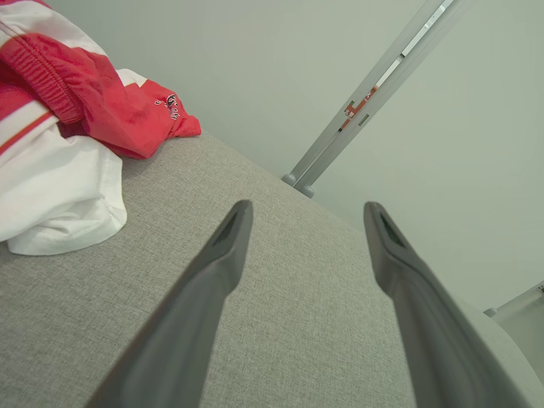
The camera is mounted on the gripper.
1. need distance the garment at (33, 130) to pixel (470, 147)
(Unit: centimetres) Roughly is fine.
87 cm
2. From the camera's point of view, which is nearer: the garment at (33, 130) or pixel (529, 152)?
the garment at (33, 130)
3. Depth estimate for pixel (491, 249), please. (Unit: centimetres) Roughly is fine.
87 cm
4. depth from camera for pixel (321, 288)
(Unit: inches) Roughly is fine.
12 in
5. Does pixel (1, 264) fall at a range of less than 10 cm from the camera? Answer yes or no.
no
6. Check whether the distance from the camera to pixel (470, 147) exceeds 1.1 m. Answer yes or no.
no
